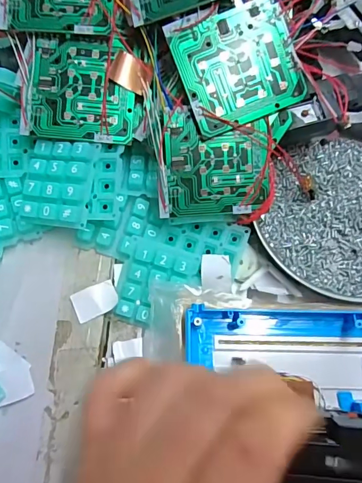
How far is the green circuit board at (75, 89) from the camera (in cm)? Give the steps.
Opposite edges: (22, 99), (143, 99)
True size ≈ 8.1 cm
Size in pixels = 143 − 22 = 121 px
Focal length ≈ 410 px
Distance = focal length × true size ÷ size in pixels = 410 × 8.1 ÷ 121 = 27.4 cm
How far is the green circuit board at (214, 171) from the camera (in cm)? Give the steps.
Opposite edges: (184, 112), (183, 219)
True size ≈ 7.1 cm
Size in pixels = √((184 − 183)² + (219 − 112)²) = 107 px
Distance = focal length × true size ÷ size in pixels = 410 × 7.1 ÷ 107 = 27.2 cm
